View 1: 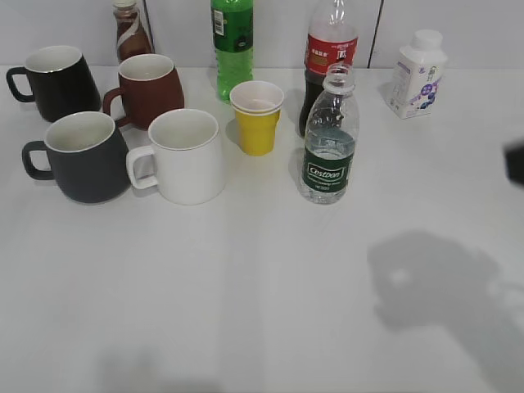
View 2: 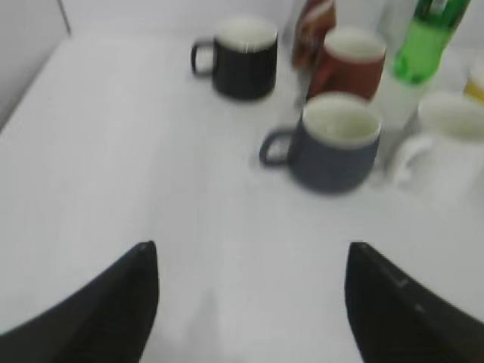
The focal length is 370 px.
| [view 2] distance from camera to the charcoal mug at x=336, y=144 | 34.2 cm |
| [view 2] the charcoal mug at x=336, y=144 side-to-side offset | right 8.3 cm |
